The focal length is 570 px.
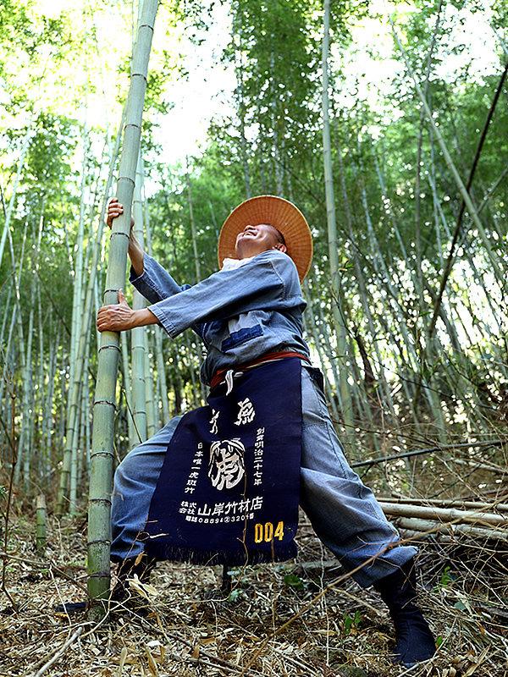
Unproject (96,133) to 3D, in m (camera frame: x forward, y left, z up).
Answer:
(5.85, 1.62, 2.12)

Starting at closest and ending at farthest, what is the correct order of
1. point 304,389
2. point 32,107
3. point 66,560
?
point 304,389
point 66,560
point 32,107

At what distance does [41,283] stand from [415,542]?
5885 mm

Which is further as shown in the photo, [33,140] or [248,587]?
[33,140]

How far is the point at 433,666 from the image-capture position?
1454mm

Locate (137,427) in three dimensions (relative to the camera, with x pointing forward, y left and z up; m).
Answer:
(2.75, 0.57, -0.43)

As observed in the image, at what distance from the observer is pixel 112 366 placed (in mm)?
1733

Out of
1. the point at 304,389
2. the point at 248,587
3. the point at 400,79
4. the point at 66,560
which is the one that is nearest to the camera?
the point at 304,389

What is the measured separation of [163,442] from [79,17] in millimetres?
4570

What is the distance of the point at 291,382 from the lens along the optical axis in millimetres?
1813

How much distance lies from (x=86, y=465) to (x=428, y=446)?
4.83 m

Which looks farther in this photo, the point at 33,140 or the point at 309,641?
the point at 33,140

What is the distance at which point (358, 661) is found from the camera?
5.20 ft

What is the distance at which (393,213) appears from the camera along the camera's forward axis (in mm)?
7012

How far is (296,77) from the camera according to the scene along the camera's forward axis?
216 inches

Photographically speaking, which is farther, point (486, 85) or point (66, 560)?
point (486, 85)

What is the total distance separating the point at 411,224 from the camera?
8039mm

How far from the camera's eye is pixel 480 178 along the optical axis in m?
7.42

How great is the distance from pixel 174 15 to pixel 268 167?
190 centimetres

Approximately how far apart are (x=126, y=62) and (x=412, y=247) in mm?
4502

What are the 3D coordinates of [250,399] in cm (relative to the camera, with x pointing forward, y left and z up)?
(185, 1, -20)

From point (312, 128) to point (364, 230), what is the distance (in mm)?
1563

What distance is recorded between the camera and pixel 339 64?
604cm
